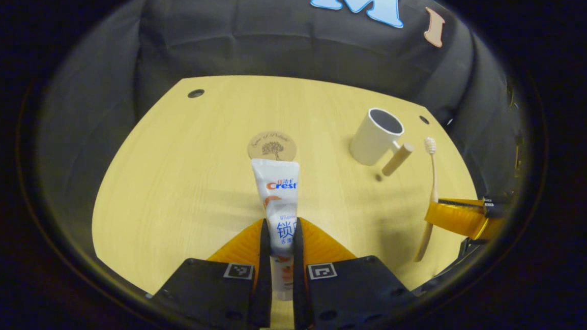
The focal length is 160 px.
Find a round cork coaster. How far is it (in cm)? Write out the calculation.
Location: (271, 146)
Opposite edges: (249, 143), (296, 147)
Size in the image = sqrt((296 - 249)**2 + (147 - 143)**2) = 47 px
Physical size ~ 10.2 cm
Distance = focal length * physical size / size in the image = 160 * 10.2 / 47 = 34.7 cm
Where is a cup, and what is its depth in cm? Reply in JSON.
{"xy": [380, 132], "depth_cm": 25.7}
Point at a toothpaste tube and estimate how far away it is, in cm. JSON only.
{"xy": [275, 173], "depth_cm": 12.3}
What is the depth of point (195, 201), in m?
0.24
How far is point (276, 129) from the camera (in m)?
0.39
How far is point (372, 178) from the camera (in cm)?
30.4
